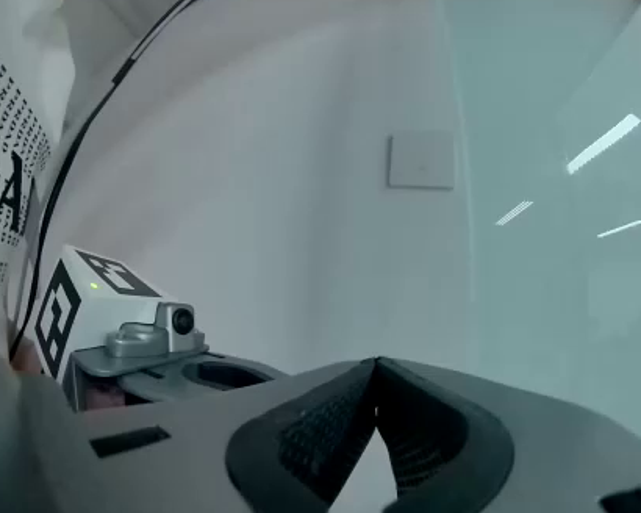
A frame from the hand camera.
What depth would a depth sensor at the camera report for the surface at (413, 78)? Measure in millimetres. Just the number.
305
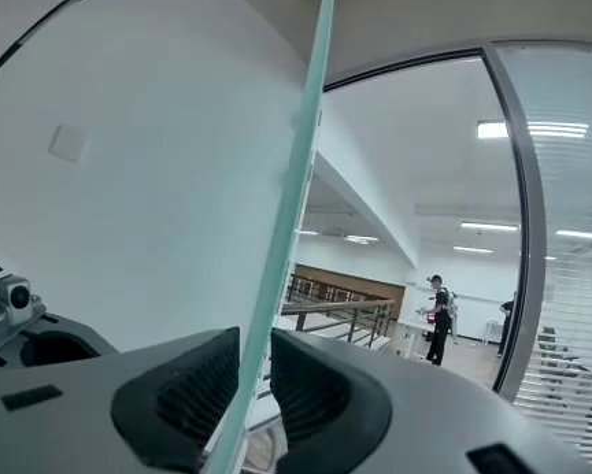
What depth would a depth sensor at the camera report for the surface at (289, 385)? Measure in millimetres. Just the number.
86
